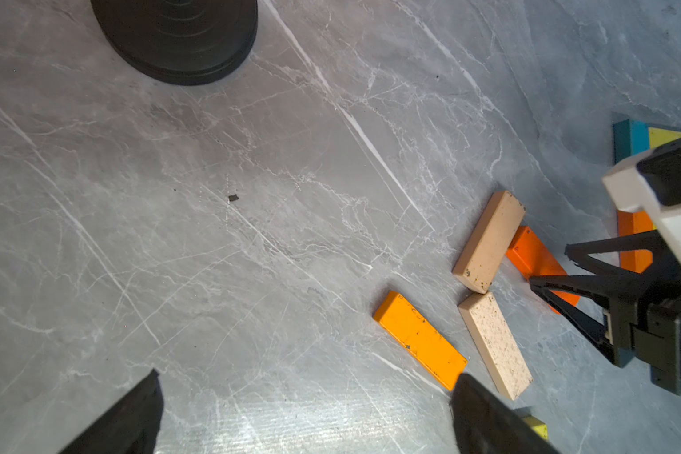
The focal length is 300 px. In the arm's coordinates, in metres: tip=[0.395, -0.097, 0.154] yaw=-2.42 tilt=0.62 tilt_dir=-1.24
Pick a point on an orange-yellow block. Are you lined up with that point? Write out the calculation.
Orange-yellow block: pixel (397, 316)
Going straight down, the gripper lands at: (263, 313)
Gap right in the picture: about 0.104 m
Gap up in the picture: about -0.006 m
Picture right, in the arm's axes = (cos(yaw), sin(yaw)) = (cos(-2.42), sin(-2.42)) = (-0.751, -0.661)
Picture up, in the arm's axes = (-sin(yaw), cos(yaw)) = (0.661, -0.751)
Move = gap right * picture right + gap up * picture up = 0.104 * (-0.751, -0.661) + (-0.006) * (0.661, -0.751) = (-0.082, -0.064) m
New position = tip + move = (0.395, -0.097) + (-0.082, -0.064) = (0.313, -0.161) m
Length of the move = sqrt((-0.082)^2 + (-0.064)^2) = 0.104 m
Lined up (within 0.02 m)? 0.104 >= 0.02, so no
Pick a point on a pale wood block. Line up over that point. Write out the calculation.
Pale wood block: pixel (480, 311)
Going straight down, the gripper lands at: (263, 313)
Gap right in the picture: about 0.185 m
Gap up in the picture: about -0.007 m
Picture right, in the arm's axes = (cos(yaw), sin(yaw)) = (cos(-2.42), sin(-2.42)) = (-0.751, -0.661)
Picture up, in the arm's axes = (-sin(yaw), cos(yaw)) = (0.661, -0.751)
Move = gap right * picture right + gap up * picture up = 0.185 * (-0.751, -0.661) + (-0.007) * (0.661, -0.751) = (-0.144, -0.117) m
New position = tip + move = (0.395, -0.097) + (-0.144, -0.117) = (0.251, -0.214) m
Length of the move = sqrt((-0.144)^2 + (-0.117)^2) = 0.186 m
Lined up to begin with (within 0.02 m)? 0.186 >= 0.02, so no
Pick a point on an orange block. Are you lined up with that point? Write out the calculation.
Orange block: pixel (528, 253)
Going straight down, the gripper lands at: (263, 313)
Gap right in the picture: about 0.243 m
Gap up in the picture: about 0.039 m
Picture right, in the arm's axes = (cos(yaw), sin(yaw)) = (cos(-2.42), sin(-2.42)) = (-0.751, -0.661)
Picture up, in the arm's axes = (-sin(yaw), cos(yaw)) = (0.661, -0.751)
Move = gap right * picture right + gap up * picture up = 0.243 * (-0.751, -0.661) + 0.039 * (0.661, -0.751) = (-0.157, -0.190) m
New position = tip + move = (0.395, -0.097) + (-0.157, -0.190) = (0.238, -0.287) m
Length of the move = sqrt((-0.157)^2 + (-0.190)^2) = 0.246 m
Lined up (within 0.02 m)? 0.246 >= 0.02, so no
